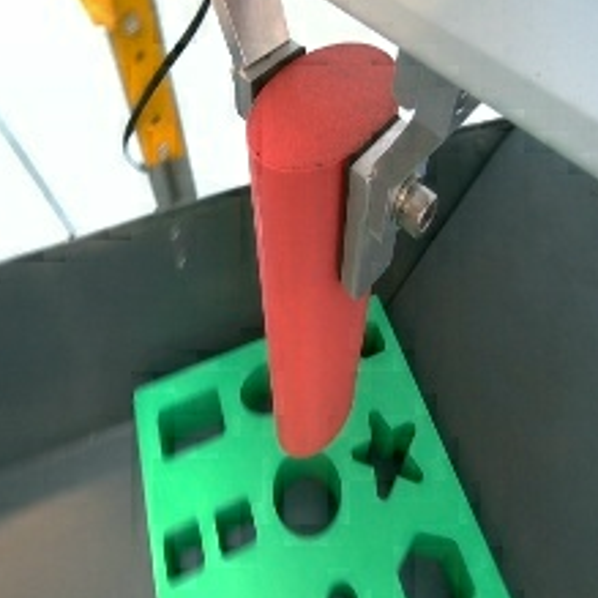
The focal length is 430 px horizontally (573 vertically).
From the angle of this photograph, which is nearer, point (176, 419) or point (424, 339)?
point (176, 419)

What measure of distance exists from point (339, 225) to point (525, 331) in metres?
0.266

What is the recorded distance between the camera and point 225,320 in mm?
389

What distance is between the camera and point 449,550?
317mm

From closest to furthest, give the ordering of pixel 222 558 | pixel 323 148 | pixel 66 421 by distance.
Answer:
pixel 323 148
pixel 222 558
pixel 66 421

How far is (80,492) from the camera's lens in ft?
1.220

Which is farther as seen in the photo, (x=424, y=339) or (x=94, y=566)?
(x=424, y=339)

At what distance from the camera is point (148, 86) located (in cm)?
30.5

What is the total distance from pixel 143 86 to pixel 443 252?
28.0 cm

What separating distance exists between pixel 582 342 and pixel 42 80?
2.422 ft

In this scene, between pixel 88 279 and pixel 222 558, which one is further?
pixel 88 279

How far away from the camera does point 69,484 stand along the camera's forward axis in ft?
1.232

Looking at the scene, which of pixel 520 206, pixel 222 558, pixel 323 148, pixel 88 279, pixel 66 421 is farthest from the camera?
pixel 66 421

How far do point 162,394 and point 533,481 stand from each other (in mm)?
298

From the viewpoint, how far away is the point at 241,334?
0.403 meters

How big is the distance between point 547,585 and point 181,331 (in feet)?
1.051

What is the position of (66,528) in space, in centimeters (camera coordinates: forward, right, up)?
(35.8, -19.8, -14.7)

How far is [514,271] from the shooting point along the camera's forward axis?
351mm

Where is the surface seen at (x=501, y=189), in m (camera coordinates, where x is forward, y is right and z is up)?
(0.369, 0.175, 0.071)

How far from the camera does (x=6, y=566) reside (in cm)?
34.5

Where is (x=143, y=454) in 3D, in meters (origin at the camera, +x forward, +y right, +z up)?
(0.336, -0.124, -0.093)

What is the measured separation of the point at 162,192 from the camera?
0.380 meters

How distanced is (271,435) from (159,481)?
0.090m
